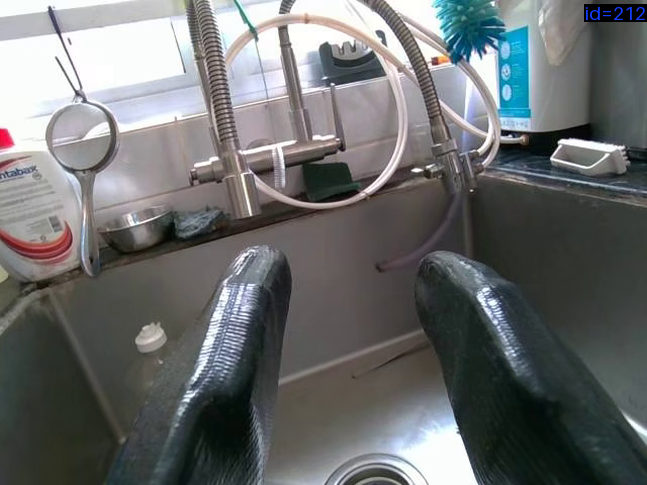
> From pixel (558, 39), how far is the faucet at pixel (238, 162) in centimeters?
About 37.7cm
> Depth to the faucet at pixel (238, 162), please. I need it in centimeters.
About 29.5cm
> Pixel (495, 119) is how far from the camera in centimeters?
About 44.1cm
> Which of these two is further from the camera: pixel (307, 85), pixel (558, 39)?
Pixel (307, 85)
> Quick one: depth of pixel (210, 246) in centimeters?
About 47.9cm
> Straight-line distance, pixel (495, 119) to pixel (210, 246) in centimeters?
About 35.1cm
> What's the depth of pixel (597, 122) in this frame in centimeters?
About 45.4cm
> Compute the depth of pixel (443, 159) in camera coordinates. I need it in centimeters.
About 40.2cm
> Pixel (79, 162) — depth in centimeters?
About 45.4cm
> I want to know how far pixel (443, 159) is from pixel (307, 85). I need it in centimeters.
About 27.3cm
